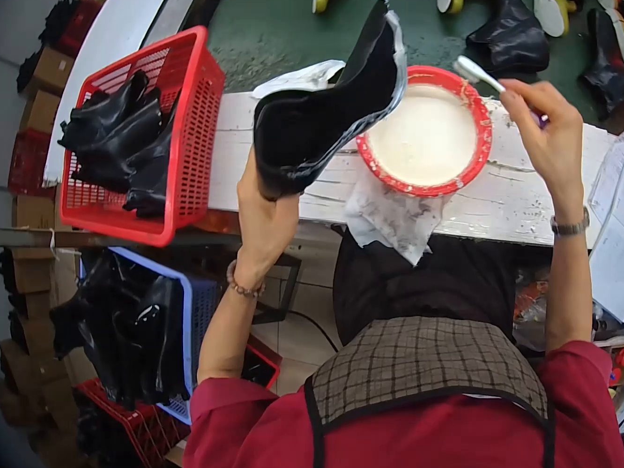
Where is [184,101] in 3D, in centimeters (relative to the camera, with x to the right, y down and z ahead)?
(-20.4, -19.4, 37.7)

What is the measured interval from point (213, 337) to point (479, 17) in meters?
0.770

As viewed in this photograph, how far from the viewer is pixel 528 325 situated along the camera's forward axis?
0.536 metres

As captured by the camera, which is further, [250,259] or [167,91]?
[167,91]

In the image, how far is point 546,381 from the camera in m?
0.197

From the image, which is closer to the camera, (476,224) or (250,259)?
(250,259)

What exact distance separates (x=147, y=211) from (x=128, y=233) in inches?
3.11

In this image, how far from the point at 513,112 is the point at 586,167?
30.9 cm

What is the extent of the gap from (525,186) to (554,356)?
281mm

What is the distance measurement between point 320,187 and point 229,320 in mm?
257

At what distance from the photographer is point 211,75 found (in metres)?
0.459

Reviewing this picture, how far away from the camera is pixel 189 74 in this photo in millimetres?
374

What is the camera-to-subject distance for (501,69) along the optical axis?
35.6 cm

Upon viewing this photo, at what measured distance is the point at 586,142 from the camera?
0.327m

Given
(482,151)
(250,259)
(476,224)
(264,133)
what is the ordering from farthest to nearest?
(476,224), (482,151), (250,259), (264,133)

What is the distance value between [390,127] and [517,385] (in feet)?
1.196

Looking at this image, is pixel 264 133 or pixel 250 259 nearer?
pixel 264 133

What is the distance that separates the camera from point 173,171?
1.269 ft

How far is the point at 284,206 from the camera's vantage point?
0.288 metres

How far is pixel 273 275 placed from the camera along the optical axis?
1286mm

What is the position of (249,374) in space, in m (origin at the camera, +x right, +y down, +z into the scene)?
(-0.308, 0.641, 1.201)

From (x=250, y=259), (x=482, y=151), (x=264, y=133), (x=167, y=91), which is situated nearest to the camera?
(x=264, y=133)

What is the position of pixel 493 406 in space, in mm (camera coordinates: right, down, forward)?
(129, 136, 157)
